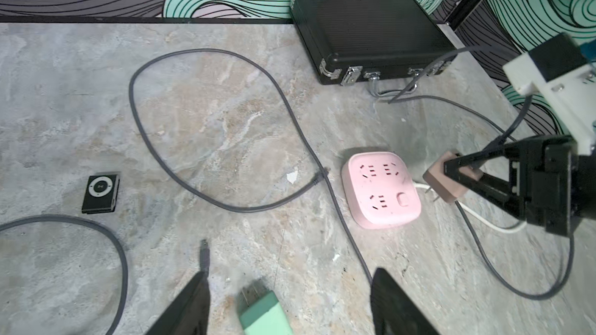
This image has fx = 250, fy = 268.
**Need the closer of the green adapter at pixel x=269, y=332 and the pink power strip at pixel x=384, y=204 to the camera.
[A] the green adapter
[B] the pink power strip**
A

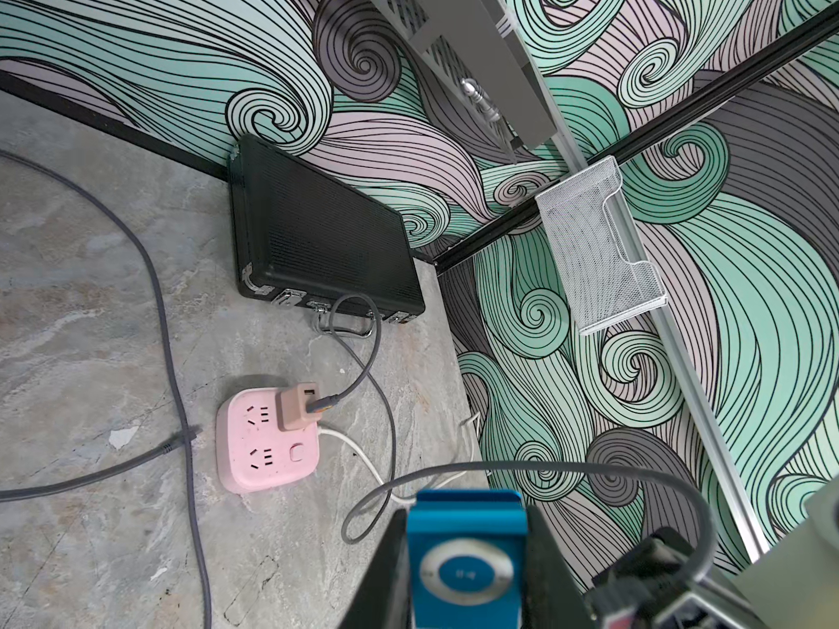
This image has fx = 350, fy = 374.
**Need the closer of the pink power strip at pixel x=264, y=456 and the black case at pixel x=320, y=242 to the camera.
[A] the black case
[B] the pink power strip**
B

